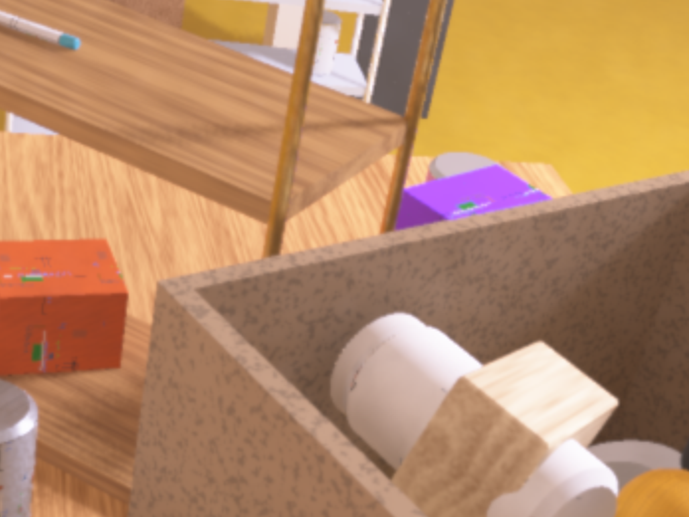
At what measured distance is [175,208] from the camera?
3.811 feet

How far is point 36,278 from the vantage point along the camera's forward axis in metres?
0.893

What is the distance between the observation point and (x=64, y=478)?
84.4 cm

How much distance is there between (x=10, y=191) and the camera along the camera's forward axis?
1.138m

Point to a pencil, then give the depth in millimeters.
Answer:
(2, 18), 823 millimeters

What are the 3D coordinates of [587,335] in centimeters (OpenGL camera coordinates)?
(15.5, -4.9, -87.1)

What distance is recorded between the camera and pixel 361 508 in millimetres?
541

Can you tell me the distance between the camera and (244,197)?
27.73 inches

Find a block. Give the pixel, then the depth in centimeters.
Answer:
(497, 438), 60.9 centimeters

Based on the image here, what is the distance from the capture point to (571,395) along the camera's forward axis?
66.0 centimetres

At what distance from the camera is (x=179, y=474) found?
25.93 inches
